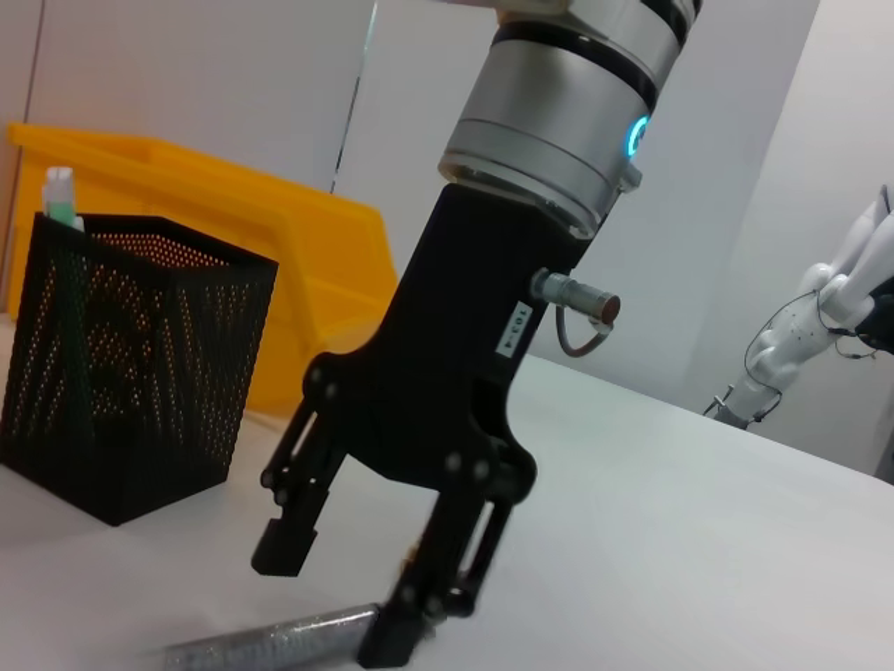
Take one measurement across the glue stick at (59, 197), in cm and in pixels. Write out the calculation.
Physical size ~ 2.1 cm
Edges: (57, 167), (61, 220)
Apparent size = sqrt((61 - 57)**2 + (220 - 167)**2) = 53 px
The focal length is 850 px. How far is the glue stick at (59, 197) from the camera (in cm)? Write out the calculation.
Distance = focal length * physical size / apparent size = 850 * 2.1 / 53 = 33.7 cm
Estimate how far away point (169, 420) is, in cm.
35.1
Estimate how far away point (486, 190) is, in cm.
25.5
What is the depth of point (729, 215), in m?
0.81
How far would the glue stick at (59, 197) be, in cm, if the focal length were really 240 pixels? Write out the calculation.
Distance = focal length * physical size / apparent size = 240 * 2.1 / 53 = 9.5 cm
